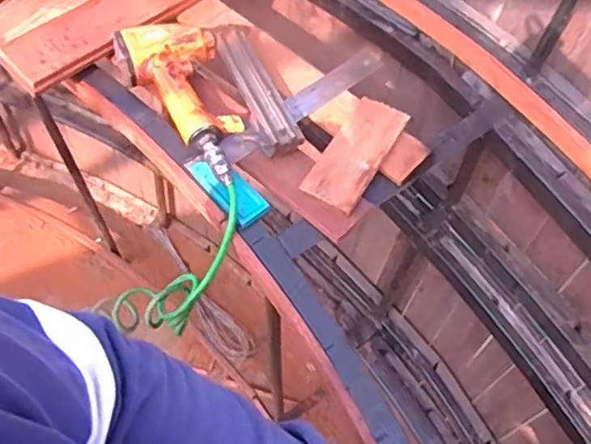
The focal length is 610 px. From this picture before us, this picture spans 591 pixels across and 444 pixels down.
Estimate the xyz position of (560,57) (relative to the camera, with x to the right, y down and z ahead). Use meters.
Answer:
(0.327, -0.202, 0.746)

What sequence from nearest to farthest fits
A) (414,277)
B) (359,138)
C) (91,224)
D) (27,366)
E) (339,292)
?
(27,366) < (359,138) < (414,277) < (339,292) < (91,224)

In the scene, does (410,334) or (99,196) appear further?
(99,196)

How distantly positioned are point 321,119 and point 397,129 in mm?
94

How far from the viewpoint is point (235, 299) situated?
1.536 m

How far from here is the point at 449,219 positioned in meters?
0.960

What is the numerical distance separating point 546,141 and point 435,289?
39.5cm

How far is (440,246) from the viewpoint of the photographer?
959mm

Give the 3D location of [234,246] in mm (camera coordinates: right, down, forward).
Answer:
(-154, 62, 1528)

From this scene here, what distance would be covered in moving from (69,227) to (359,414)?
48.82 inches

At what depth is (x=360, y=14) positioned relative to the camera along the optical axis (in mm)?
870

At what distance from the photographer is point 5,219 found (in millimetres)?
1640

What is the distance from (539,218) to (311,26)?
501 mm

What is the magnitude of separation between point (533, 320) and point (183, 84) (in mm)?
592

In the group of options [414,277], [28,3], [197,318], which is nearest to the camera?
[28,3]

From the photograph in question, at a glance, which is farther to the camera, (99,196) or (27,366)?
(99,196)

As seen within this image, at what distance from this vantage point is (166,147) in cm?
73.3

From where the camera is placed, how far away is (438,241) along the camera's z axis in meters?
0.964

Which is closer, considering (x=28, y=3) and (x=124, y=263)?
(x=28, y=3)

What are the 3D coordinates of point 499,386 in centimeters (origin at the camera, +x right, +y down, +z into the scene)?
(34.2, 27.6, 101.3)

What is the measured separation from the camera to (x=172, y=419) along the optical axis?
0.392 metres

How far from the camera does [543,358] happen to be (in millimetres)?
863

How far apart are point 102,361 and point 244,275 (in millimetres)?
1161
